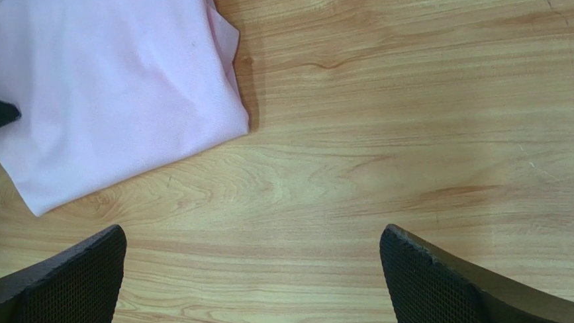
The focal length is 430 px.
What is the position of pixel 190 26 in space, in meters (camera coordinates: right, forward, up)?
(-0.066, 0.289, 0.092)

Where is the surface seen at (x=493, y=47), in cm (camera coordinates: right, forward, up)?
(11.5, 24.8, 6.3)

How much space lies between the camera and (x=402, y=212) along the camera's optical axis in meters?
0.267

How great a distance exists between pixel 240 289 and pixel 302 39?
7.16 inches

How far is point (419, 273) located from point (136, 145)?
0.245m

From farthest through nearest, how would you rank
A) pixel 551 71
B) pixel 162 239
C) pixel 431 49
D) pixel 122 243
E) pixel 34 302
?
pixel 162 239 → pixel 431 49 → pixel 551 71 → pixel 122 243 → pixel 34 302

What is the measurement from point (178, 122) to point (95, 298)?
20.0cm

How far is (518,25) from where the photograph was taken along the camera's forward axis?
0.800 feet

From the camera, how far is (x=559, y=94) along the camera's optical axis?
0.237m

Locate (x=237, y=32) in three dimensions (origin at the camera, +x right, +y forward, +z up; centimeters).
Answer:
(-3.6, 30.4, 9.1)

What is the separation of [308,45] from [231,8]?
67 mm

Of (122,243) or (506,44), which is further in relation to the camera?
(506,44)

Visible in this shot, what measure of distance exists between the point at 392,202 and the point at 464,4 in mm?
122

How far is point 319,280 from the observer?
286mm

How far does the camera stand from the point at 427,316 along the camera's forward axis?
11.0 centimetres

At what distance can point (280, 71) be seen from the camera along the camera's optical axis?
11.65 inches

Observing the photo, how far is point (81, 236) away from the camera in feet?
1.206

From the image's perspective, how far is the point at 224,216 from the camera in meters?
0.313

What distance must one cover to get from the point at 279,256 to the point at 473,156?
0.456ft

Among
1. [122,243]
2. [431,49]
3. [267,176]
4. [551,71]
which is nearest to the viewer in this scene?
[122,243]

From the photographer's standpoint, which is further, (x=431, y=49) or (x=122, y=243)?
(x=431, y=49)

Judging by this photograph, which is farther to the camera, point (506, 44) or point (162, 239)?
point (162, 239)

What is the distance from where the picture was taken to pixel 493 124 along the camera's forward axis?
24.8cm
